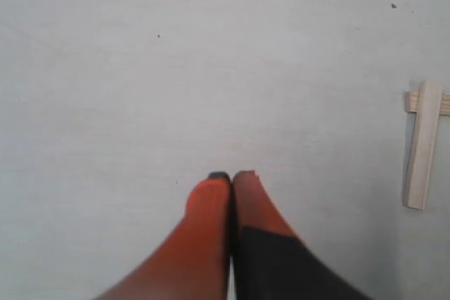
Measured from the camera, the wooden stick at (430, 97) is 14.5 in away.
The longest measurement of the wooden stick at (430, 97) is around 4.4 in.
